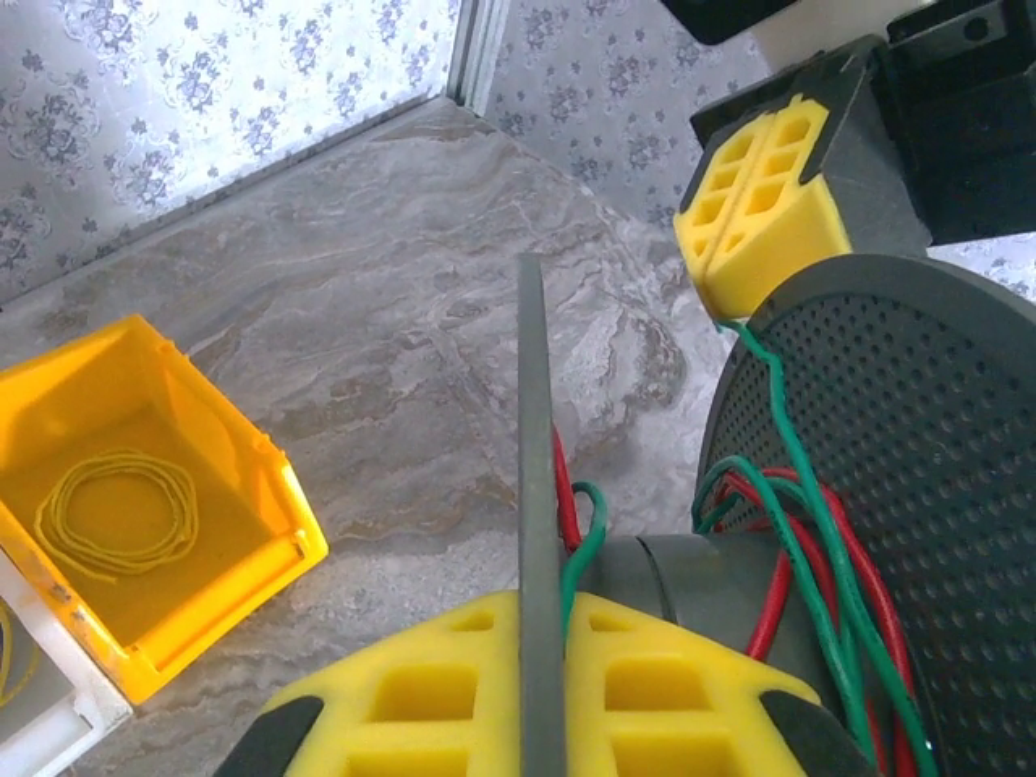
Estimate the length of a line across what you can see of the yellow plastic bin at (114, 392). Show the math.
Real size ≈ 18.3 cm
Edge pixels: (30, 361), (238, 620)
Size in the image = √((238 − 30)² + (620 − 361)²) = 332 px
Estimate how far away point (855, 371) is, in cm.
12.1
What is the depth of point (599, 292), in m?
0.629
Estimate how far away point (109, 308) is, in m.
0.470
